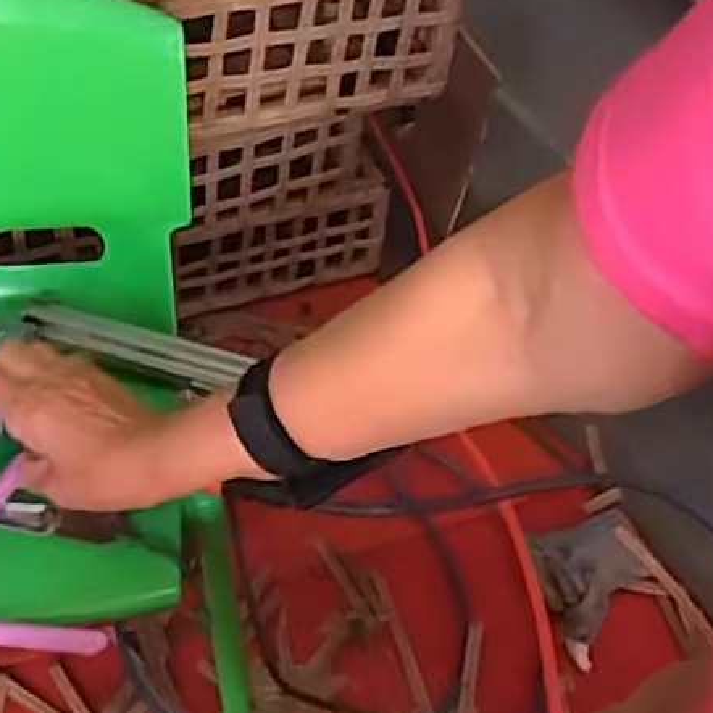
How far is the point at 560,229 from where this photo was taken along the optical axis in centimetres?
37.8

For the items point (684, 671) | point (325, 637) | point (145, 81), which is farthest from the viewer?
point (325, 637)

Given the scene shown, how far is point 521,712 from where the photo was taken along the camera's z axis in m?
0.83

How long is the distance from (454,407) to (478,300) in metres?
0.06

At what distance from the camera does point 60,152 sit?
2.190 feet

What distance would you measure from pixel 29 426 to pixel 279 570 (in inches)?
16.88

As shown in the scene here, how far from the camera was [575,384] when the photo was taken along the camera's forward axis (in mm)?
403

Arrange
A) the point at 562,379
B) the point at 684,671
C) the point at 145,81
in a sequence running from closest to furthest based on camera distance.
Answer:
1. the point at 562,379
2. the point at 684,671
3. the point at 145,81

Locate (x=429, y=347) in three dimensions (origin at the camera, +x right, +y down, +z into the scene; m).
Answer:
(0.030, -0.004, 0.425)

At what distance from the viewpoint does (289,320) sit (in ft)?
3.64

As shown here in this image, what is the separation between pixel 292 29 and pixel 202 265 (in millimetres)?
339

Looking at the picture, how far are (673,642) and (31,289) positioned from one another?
633 mm

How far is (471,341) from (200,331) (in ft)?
2.33

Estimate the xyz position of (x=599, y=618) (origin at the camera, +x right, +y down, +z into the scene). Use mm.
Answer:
(209, 232, 893)

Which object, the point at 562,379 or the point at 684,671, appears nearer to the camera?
the point at 562,379

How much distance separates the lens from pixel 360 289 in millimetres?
1168

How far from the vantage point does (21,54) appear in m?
0.61

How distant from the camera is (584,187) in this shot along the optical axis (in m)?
0.34

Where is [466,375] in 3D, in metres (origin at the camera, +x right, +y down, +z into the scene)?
(0.045, 0.008, 0.419)

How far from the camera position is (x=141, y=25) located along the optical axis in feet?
1.95

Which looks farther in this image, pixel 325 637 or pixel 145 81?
pixel 325 637

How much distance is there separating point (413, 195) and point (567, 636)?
0.54m
